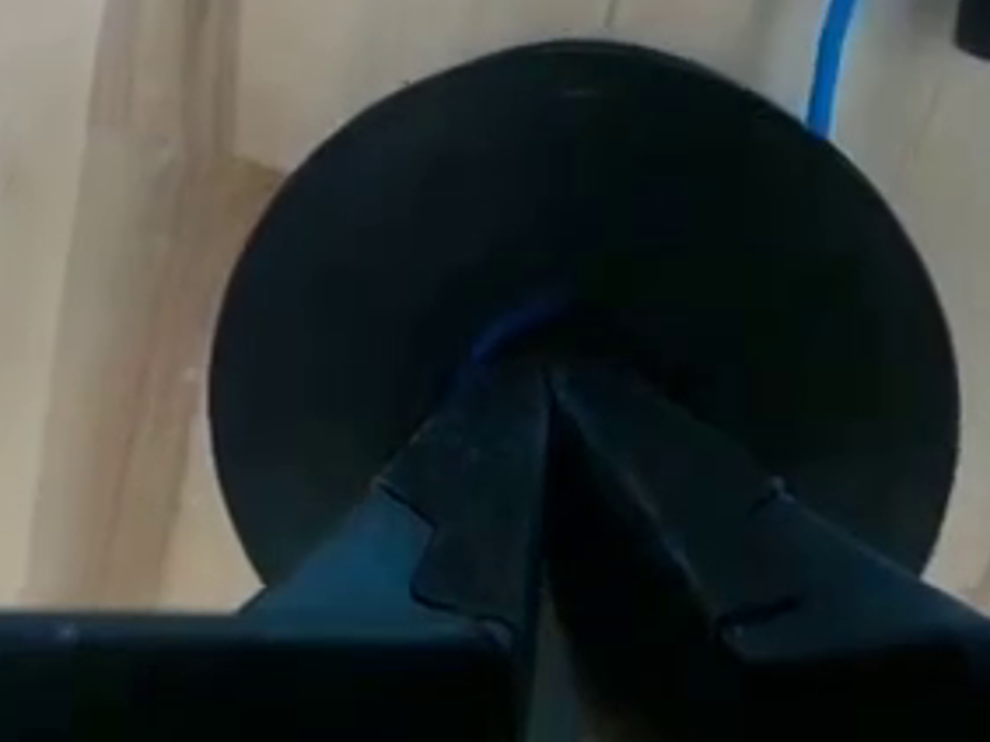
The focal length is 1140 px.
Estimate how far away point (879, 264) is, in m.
0.11
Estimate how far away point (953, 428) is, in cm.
11.9
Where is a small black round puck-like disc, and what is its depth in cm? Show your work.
Location: (575, 176)
Opposite edges: (223, 314), (937, 302)
Apparent size = √((937 − 223)² + (314 − 302)²) = 714 px
Real size ≈ 7.4 cm
Distance = focal length × real size ÷ apparent size = 1140 × 7.4 ÷ 714 = 11.8 cm
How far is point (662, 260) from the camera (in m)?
0.11
